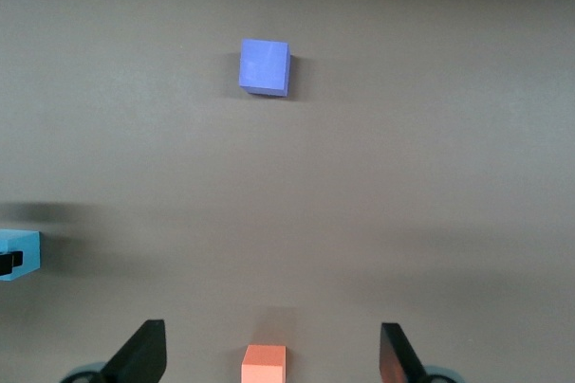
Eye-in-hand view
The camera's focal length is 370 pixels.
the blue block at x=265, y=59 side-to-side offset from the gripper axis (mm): 31 left
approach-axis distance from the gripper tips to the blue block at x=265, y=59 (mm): 332
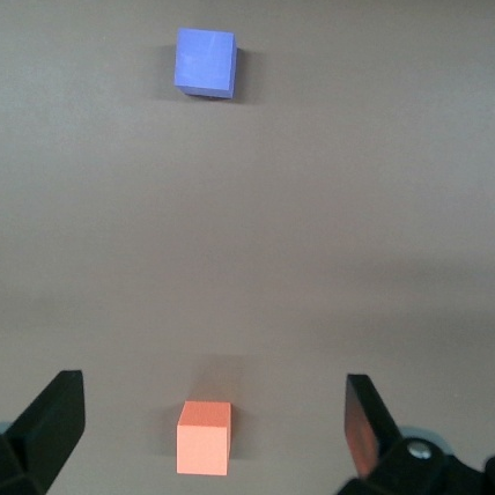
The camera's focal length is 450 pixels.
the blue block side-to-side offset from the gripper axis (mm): 31 left
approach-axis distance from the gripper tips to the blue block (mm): 333
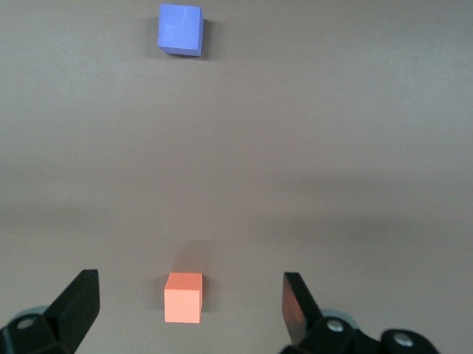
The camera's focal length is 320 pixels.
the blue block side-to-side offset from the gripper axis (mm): 34 left
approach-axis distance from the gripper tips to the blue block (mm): 318
